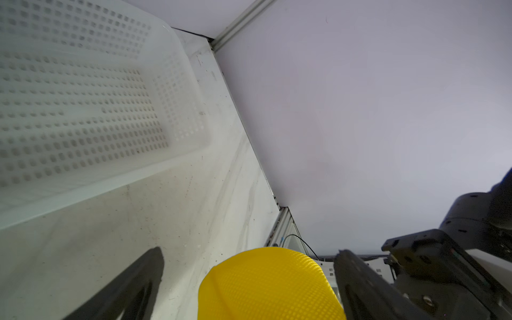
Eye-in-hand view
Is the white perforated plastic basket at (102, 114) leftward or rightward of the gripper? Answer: left
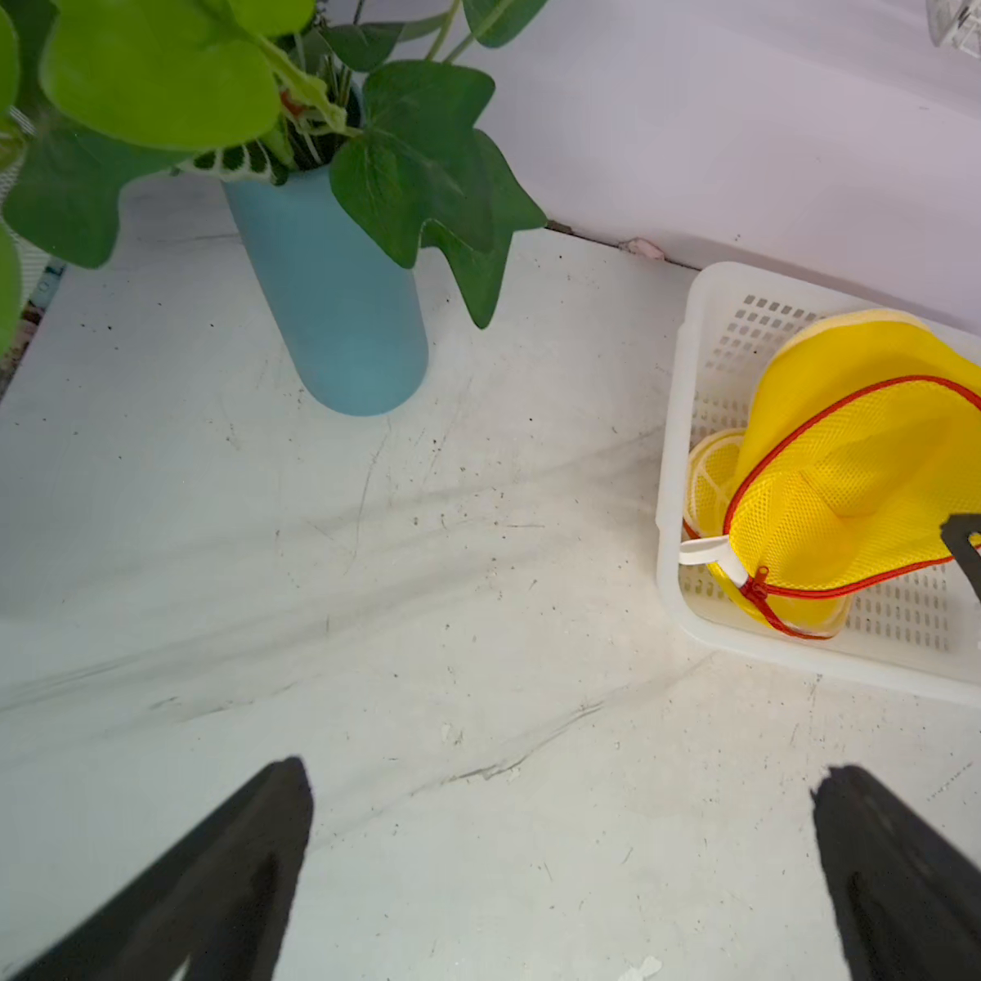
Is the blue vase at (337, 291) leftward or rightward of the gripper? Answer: left
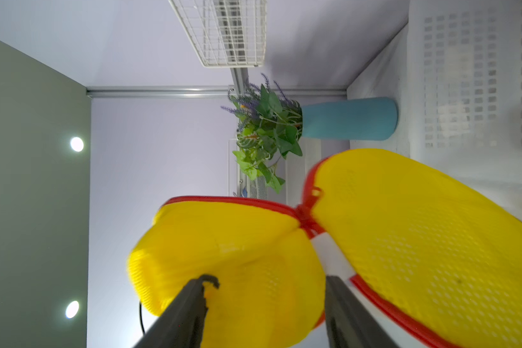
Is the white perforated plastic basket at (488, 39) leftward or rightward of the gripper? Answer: right
